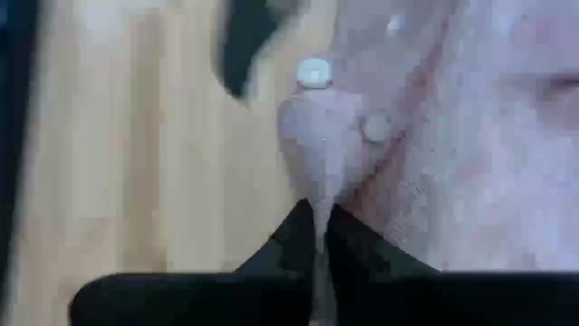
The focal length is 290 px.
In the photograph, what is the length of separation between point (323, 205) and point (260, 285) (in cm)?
6.8

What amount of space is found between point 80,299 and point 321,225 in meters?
0.065

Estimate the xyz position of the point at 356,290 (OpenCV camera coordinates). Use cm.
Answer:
(1.4, 2.8, 6.5)

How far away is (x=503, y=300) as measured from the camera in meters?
0.036

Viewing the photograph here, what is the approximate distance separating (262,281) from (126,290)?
0.016m

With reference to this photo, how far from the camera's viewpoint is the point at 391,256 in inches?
2.55

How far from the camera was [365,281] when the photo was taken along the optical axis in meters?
0.060

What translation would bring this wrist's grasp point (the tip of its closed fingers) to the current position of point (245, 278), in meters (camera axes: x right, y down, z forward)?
(-0.016, -0.006, -0.075)

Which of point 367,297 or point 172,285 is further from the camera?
point 367,297

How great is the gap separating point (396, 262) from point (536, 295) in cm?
2.8

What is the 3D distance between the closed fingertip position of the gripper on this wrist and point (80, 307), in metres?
0.082

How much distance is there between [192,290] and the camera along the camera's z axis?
34 mm

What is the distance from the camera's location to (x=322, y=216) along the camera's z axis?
0.091 m

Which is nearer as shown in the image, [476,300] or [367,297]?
[476,300]

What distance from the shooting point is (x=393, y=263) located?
61mm

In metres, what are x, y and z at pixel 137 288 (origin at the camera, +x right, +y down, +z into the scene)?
(-0.018, 0.014, 0.034)

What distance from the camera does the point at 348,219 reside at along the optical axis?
0.087 metres

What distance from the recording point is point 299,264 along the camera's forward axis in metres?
0.061

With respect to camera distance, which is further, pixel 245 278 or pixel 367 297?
pixel 367 297

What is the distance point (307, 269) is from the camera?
61mm

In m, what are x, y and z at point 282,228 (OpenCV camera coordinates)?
(-0.002, 0.017, 0.080)
